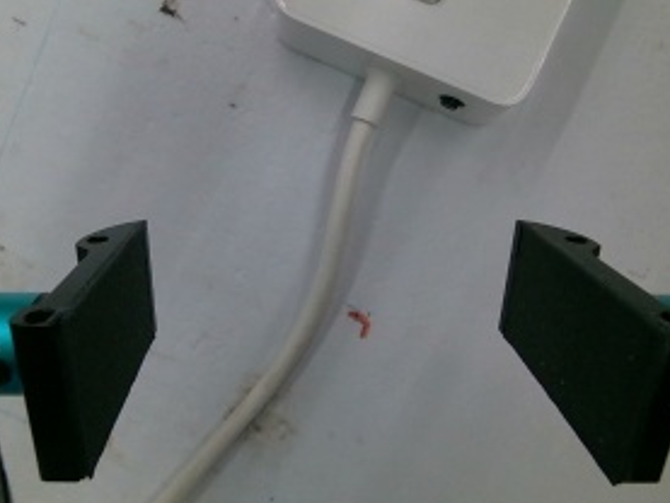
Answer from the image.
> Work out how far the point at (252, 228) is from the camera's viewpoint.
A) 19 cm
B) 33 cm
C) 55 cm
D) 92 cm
A) 19 cm
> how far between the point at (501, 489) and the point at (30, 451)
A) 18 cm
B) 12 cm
A) 18 cm
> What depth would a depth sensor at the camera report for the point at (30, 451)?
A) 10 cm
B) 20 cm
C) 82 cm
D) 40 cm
B) 20 cm
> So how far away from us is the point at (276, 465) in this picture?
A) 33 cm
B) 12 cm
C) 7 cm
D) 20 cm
D) 20 cm
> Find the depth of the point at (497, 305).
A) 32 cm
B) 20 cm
B) 20 cm
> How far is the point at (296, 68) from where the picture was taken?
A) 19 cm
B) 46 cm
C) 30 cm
A) 19 cm
